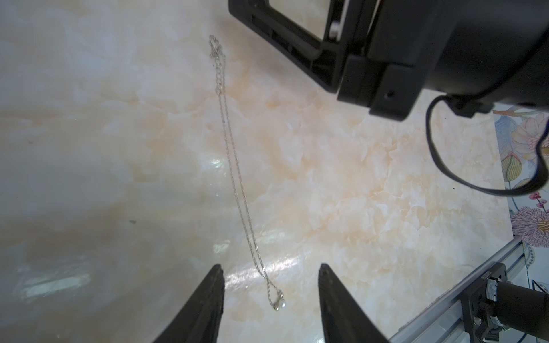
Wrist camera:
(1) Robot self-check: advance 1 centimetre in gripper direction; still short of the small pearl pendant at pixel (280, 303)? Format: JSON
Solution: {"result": true}
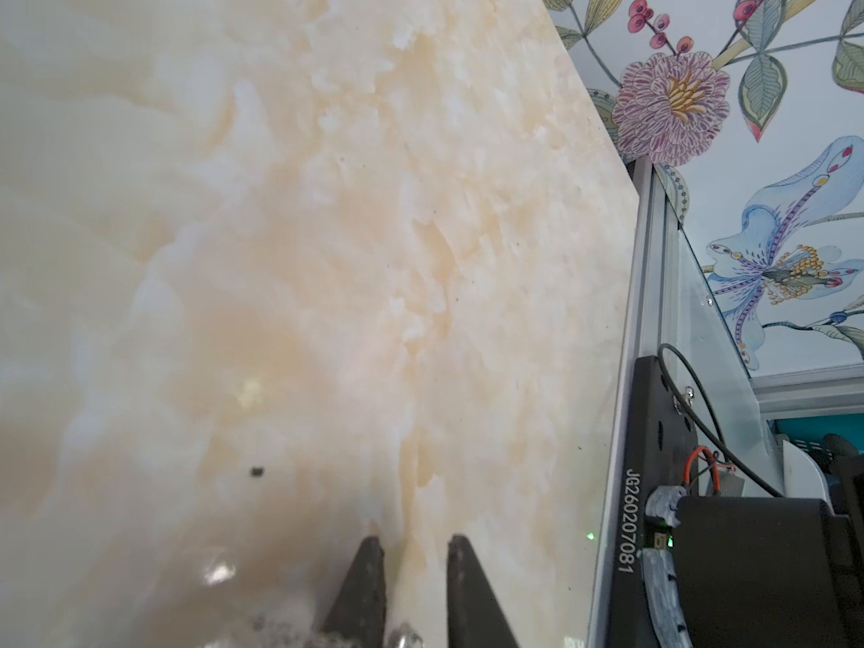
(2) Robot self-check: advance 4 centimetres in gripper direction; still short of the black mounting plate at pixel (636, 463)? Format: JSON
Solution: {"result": true}
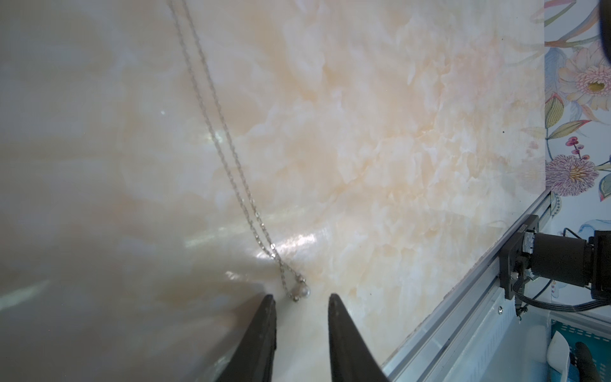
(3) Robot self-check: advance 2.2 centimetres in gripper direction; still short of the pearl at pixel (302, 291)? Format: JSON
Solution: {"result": false}
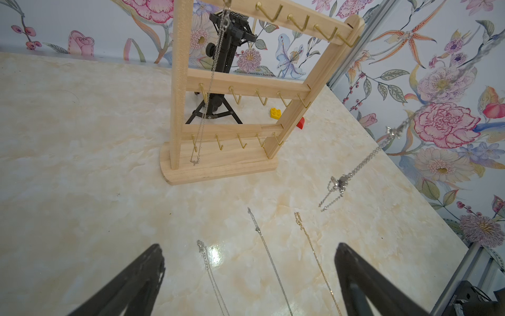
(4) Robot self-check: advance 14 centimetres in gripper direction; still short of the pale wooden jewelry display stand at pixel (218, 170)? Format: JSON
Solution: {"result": true}
